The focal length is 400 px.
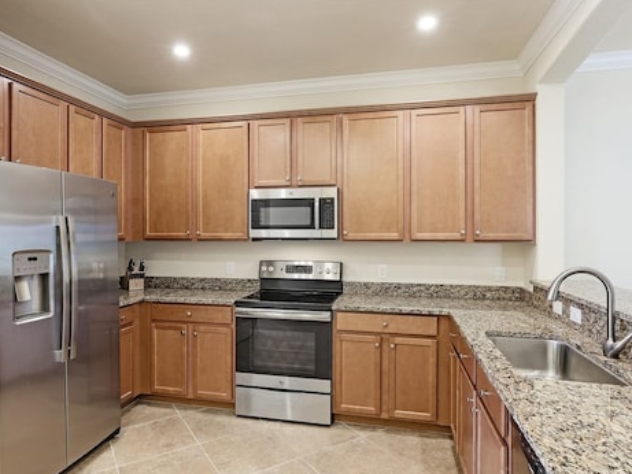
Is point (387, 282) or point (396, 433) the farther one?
point (387, 282)

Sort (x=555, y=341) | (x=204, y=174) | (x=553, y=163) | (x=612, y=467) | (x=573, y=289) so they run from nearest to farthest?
(x=612, y=467) < (x=555, y=341) < (x=573, y=289) < (x=553, y=163) < (x=204, y=174)

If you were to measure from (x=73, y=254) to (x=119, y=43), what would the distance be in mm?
1498

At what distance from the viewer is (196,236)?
351cm

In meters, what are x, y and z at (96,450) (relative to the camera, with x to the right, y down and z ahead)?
(-1.46, 1.41, 2.62)

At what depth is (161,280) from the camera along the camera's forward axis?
388 cm

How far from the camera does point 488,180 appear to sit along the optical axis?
120 inches

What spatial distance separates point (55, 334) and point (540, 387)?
7.79 ft

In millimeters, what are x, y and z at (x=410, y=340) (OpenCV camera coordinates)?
(672, 740, 2898)

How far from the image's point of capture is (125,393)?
10.2 ft

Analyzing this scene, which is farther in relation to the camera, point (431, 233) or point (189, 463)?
point (431, 233)

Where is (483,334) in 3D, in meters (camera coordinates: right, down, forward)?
(0.85, 0.50, 2.09)

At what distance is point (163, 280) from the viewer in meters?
3.87

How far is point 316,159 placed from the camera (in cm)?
331

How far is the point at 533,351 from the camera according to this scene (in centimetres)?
209

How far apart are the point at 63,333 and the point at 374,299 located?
2152 millimetres

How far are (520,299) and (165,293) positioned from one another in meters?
2.95

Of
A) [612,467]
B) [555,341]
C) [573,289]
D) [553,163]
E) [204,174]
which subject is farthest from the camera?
[204,174]

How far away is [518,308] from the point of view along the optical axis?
9.60 feet

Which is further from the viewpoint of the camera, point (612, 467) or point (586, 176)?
point (586, 176)

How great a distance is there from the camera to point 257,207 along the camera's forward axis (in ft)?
11.0

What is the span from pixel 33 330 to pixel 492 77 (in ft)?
11.7

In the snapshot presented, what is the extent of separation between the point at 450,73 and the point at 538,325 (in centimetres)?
206
